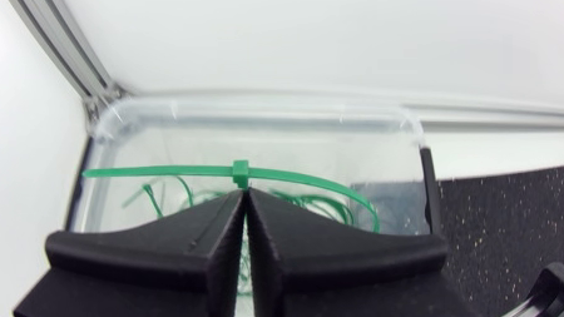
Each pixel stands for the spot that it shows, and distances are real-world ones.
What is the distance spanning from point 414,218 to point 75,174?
0.420m

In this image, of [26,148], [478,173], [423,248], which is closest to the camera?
[423,248]

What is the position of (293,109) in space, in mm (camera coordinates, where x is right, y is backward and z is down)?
(10, -224, -39)

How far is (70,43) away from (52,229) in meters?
0.250

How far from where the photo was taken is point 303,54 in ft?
1.105

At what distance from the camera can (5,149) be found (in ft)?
0.658

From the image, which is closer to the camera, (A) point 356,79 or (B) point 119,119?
(B) point 119,119

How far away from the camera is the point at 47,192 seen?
27.5 centimetres

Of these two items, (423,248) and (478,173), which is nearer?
(423,248)

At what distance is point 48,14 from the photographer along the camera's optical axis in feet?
0.673

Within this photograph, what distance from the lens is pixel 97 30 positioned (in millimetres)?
282

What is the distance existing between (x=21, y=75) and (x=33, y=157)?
101 millimetres

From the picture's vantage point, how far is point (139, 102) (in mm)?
223

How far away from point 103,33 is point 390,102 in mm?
414

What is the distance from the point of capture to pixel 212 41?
31.7 cm

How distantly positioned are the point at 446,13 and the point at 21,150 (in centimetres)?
52.2

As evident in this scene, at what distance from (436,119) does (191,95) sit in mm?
387

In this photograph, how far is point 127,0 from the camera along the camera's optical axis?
0.806 feet

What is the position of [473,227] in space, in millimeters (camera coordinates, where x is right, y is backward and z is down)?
(283, -343, 111)

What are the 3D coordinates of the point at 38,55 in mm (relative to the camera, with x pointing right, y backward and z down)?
(-295, -234, -115)

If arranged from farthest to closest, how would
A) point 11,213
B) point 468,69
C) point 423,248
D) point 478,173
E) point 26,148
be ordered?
point 478,173 > point 468,69 > point 26,148 > point 11,213 > point 423,248

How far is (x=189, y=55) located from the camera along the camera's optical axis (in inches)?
13.35
